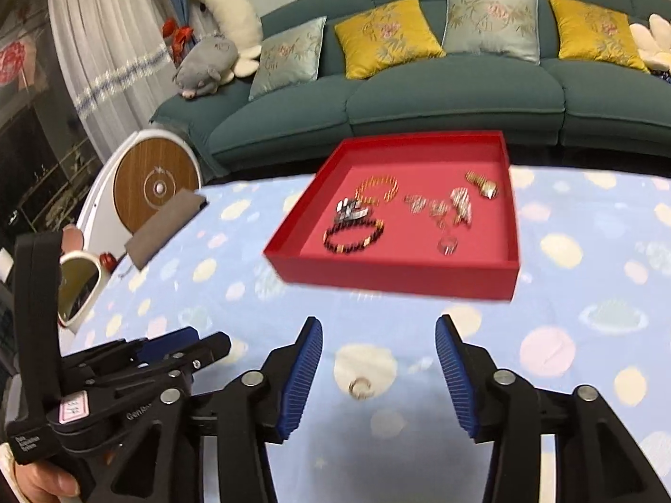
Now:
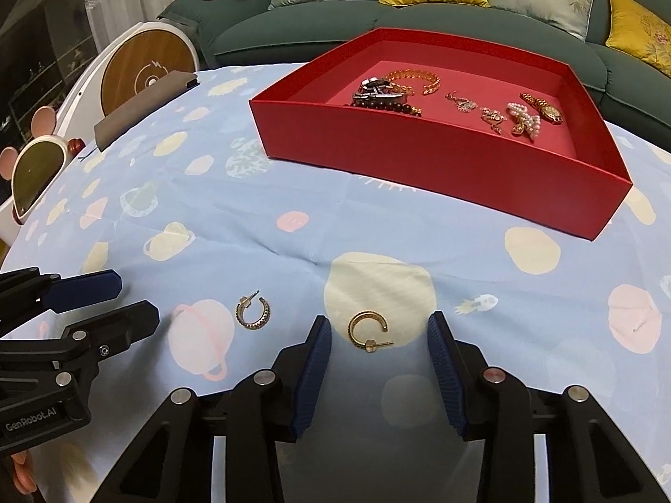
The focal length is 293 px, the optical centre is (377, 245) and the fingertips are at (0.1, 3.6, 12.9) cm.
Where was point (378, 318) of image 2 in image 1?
[365, 381]
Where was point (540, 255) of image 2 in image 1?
[466, 324]
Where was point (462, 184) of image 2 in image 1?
[409, 288]
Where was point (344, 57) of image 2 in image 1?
[321, 182]
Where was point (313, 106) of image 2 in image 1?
[308, 259]
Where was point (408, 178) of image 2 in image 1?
[375, 289]
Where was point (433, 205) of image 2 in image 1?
[394, 304]
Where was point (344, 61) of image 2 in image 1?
[323, 185]
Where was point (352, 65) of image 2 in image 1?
[329, 184]
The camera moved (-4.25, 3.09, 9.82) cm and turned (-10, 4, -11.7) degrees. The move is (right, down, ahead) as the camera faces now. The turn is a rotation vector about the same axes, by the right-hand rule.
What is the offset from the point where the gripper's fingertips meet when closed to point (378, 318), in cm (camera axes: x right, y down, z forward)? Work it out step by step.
In image 1: (365, 381)
Lens distortion: too large to triangulate
Depth ~ 12.7 cm
Right of the camera = (x - centre x) * depth / focal length = (378 - 377) * 12.7 / 293 = 0.0 cm
Down from the camera = (y - centre y) * depth / focal length = (318 - 245) * 12.7 / 293 = 3.2 cm
Offset = (right, down, depth) - fingertips = (0.0, 3.2, 12.7) - (0.1, 3.6, 12.9) = (-0.1, -0.4, -0.2) cm
Between the fingers? yes
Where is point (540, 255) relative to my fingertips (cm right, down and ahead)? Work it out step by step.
In image 1: (466, 324)
Lens distortion: too large to triangulate
Depth ~ 14.3 cm
Right of the camera ~ 9.0 cm
Down from the camera ~ 0.5 cm
Offset = (right, down, depth) - fingertips = (9.0, 0.5, 14.3) - (0.1, 3.6, 12.9) = (8.9, -3.1, 1.4) cm
Between the fingers? no
